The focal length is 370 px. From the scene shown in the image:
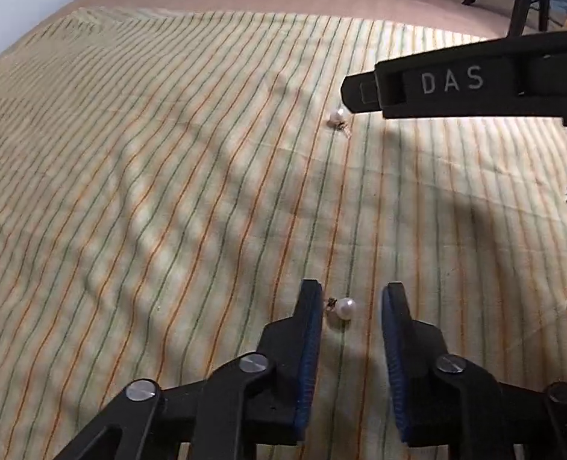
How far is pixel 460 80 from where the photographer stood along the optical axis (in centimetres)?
8.5

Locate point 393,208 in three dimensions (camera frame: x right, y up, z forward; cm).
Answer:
(5.0, 1.0, 16.5)

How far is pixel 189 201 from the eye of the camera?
0.552 feet

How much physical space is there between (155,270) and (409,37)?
0.886ft

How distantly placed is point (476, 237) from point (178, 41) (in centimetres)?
25.7

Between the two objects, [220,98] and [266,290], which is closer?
[266,290]

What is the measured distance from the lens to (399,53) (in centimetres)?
25.4

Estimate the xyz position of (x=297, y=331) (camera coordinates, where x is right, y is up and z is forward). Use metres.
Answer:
(0.003, -0.026, 0.094)

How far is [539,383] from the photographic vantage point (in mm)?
111

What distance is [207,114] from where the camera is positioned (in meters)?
0.205

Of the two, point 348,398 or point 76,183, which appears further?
point 76,183

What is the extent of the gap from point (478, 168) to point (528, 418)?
0.498 ft

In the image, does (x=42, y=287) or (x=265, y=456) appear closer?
(x=265, y=456)

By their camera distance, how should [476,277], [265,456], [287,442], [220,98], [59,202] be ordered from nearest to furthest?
[287,442] < [265,456] < [476,277] < [59,202] < [220,98]

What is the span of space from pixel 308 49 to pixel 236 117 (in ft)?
0.317

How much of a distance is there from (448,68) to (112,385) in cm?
15.4

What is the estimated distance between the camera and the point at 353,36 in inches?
10.53

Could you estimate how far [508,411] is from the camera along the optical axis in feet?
0.202

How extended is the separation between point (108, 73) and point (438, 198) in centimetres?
24.0

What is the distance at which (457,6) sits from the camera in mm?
356

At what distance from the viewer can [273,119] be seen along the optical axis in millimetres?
202

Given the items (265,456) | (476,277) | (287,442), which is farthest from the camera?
(476,277)

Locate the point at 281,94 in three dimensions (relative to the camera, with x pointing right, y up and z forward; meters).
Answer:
(-0.003, 0.083, 0.217)
